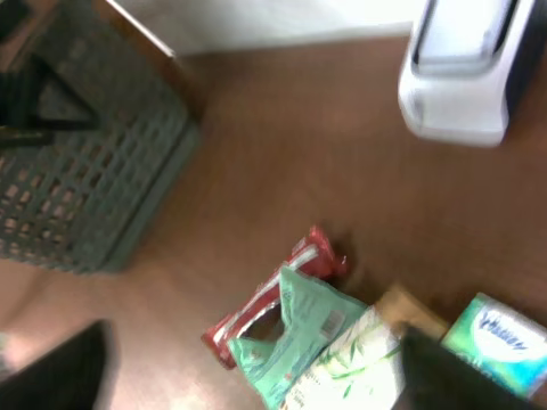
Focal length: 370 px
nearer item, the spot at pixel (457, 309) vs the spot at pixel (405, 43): the spot at pixel (457, 309)
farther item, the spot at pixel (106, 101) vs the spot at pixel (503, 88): the spot at pixel (106, 101)
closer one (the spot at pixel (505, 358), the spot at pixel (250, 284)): the spot at pixel (505, 358)
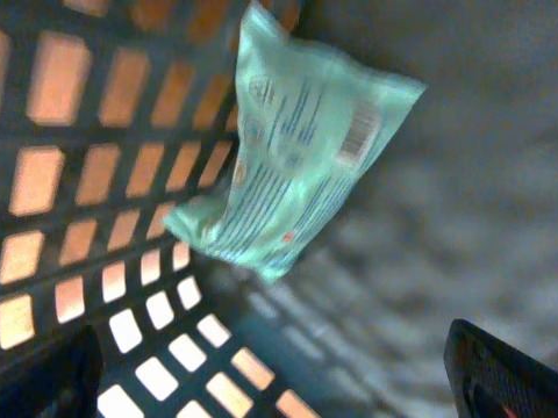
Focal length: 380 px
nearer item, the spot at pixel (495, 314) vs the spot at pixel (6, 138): the spot at pixel (6, 138)
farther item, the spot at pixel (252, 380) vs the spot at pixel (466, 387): the spot at pixel (252, 380)
